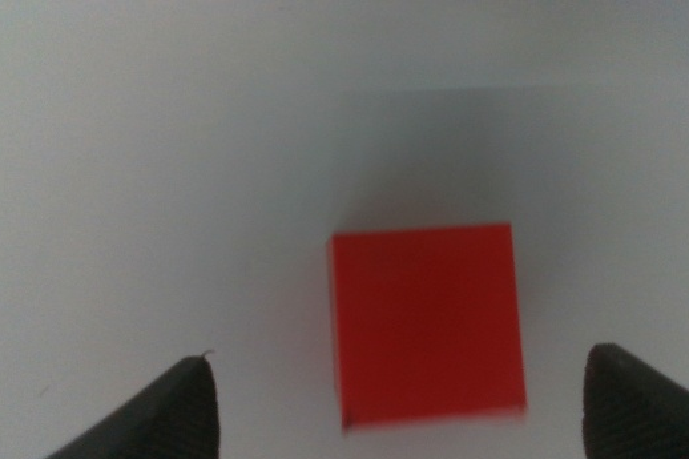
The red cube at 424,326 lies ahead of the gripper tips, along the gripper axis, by 4.5 centimetres.
